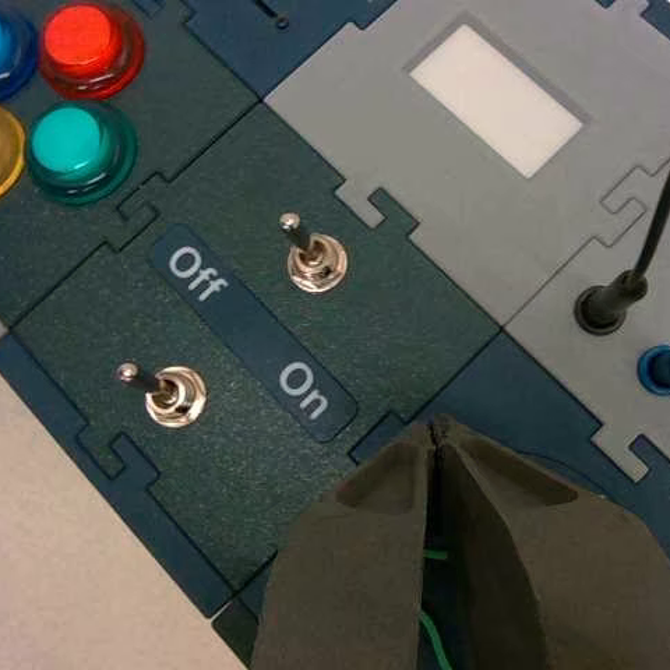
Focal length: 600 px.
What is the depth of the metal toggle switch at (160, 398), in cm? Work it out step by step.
Actual size: about 1.5 cm
Edge pixels: (158, 423), (163, 368)
Apparent size = sqrt((163 - 158)^2 + (423 - 368)^2) = 55 px
Depth = focal length * actual size / apparent size = 600 * 1.5 / 55 = 16.4 cm
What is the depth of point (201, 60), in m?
0.180
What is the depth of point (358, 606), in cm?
7.0
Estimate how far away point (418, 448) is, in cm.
11.4
